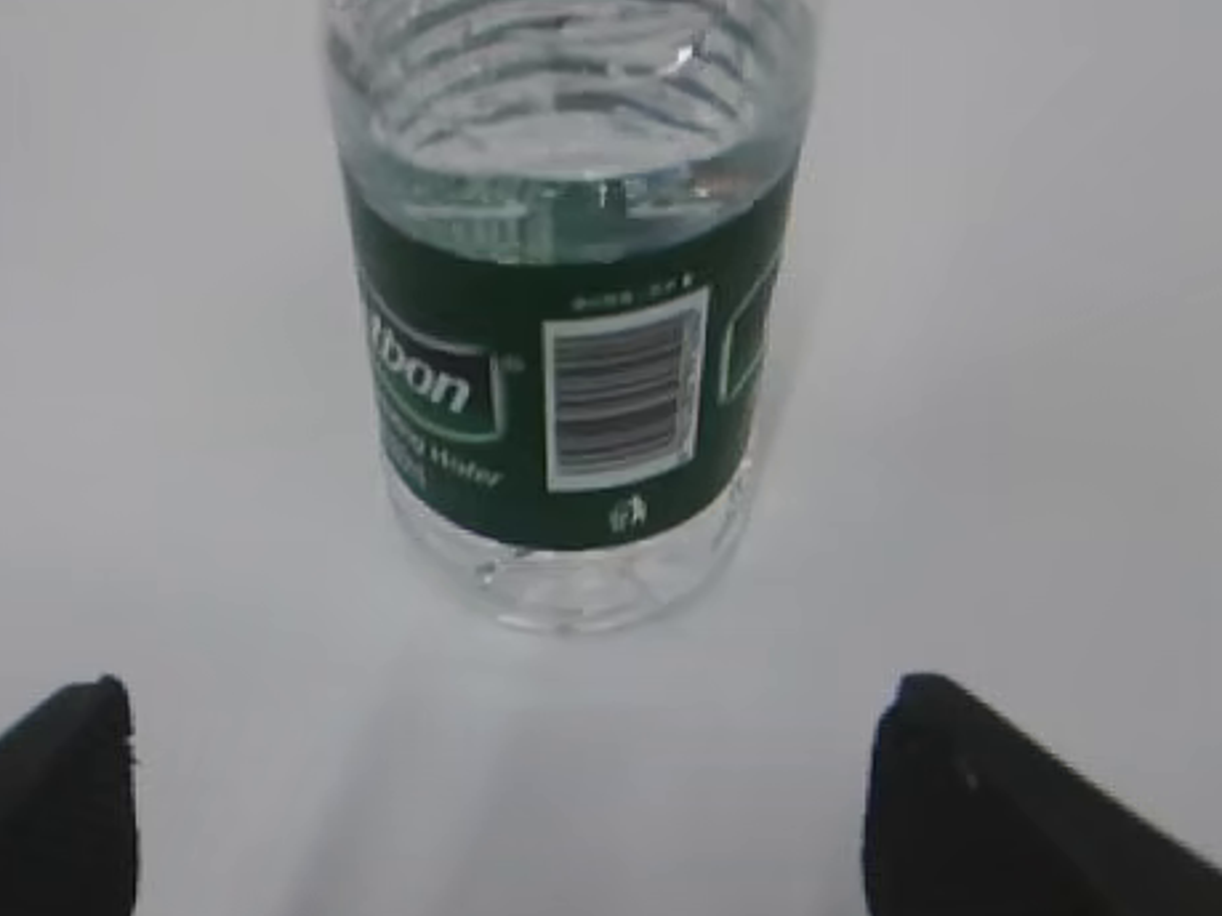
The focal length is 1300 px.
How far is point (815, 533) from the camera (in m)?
0.221
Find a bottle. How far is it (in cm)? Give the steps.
Location: (565, 368)
Opposite edges: (355, 244), (781, 244)
Apparent size = 781 - 355 = 426 px
Physical size ≈ 5.4 cm
Distance from the camera = focal length * physical size / apparent size = 1300 * 5.4 / 426 = 16.5 cm
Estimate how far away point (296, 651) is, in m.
0.210
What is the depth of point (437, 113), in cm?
14.5
